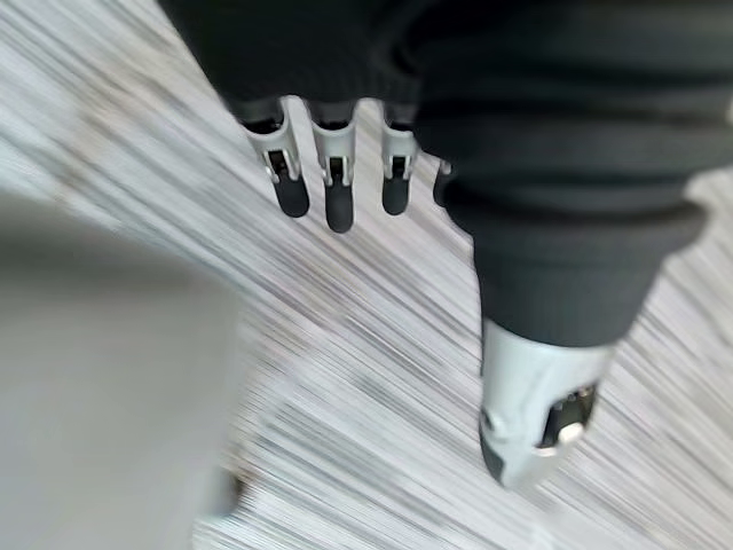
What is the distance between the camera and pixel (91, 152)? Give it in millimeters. 438 mm
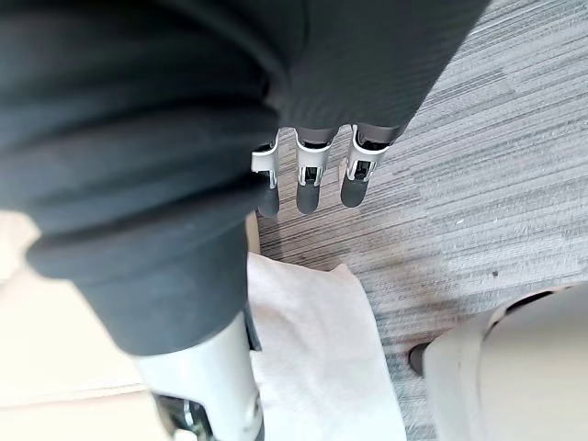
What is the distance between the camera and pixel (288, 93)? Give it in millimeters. 67 mm
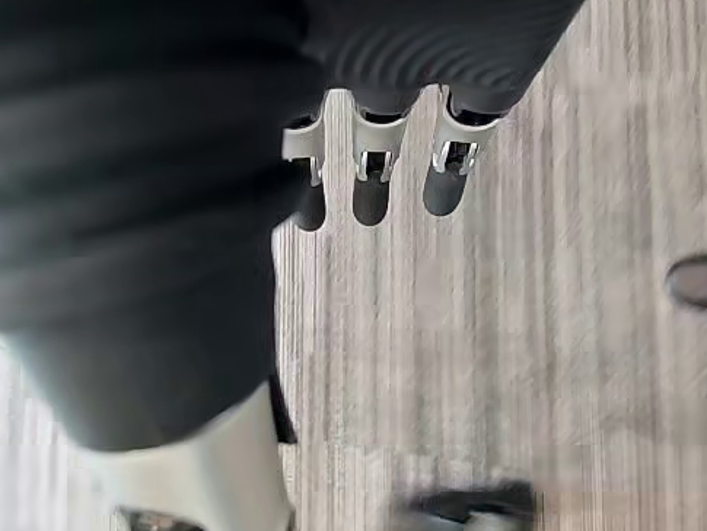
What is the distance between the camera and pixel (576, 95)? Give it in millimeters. 571 mm
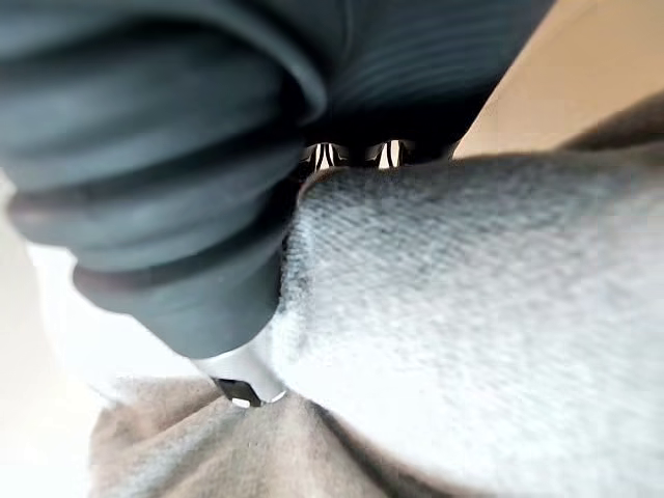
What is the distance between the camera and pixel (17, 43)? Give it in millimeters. 33 mm
